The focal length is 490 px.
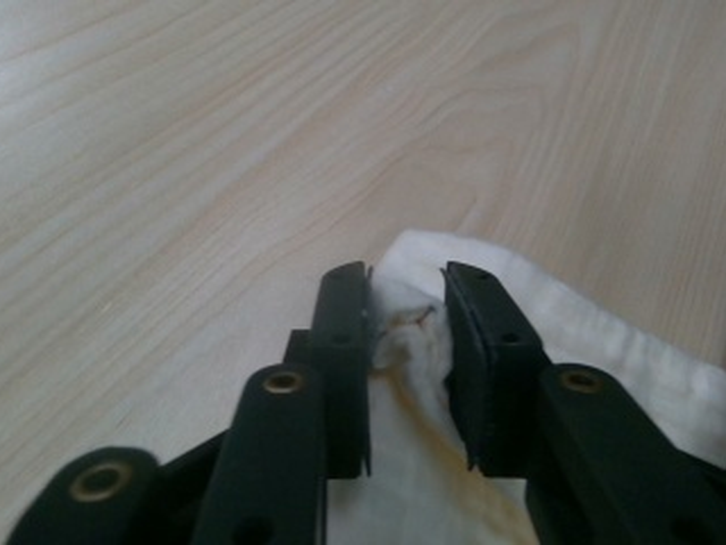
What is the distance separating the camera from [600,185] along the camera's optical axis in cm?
17.8

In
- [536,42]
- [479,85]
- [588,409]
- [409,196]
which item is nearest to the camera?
[588,409]

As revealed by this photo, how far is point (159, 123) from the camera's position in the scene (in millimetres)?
148

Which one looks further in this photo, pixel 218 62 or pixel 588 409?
pixel 218 62

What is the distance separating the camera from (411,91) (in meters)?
0.18

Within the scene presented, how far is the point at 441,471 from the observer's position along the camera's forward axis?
0.293ft

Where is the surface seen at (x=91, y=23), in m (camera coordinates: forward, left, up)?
(0.162, 0.090, 0.083)

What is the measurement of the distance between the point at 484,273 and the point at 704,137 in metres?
0.17

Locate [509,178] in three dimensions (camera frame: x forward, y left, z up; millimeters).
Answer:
(169, -50, 32)

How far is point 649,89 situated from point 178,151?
0.20m

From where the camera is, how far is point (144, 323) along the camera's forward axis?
0.12m

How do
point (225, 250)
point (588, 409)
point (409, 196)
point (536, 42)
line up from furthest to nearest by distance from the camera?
point (536, 42), point (409, 196), point (225, 250), point (588, 409)

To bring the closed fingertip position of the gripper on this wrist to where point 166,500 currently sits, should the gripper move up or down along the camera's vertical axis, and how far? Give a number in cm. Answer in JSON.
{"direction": "down", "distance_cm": 2.0}

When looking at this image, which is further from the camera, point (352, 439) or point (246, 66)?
point (246, 66)

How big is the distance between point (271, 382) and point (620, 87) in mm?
212

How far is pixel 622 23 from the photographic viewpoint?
0.24 metres

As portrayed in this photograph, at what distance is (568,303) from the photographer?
0.14 meters

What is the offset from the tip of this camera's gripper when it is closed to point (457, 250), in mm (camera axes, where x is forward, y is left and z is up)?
(10, -15, 13)

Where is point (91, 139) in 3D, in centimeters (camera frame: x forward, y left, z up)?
(14.0, 7.8, 3.8)

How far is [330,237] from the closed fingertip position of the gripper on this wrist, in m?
0.04

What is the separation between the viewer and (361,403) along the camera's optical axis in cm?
7.2

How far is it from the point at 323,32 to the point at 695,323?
16.4 cm

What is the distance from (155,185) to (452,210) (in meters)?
0.09

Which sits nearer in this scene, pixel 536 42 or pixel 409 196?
pixel 409 196

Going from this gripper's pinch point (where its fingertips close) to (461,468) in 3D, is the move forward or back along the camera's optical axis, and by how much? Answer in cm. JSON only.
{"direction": "back", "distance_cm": 2.3}

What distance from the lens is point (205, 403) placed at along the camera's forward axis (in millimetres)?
112

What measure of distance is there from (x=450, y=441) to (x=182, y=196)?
0.317 feet
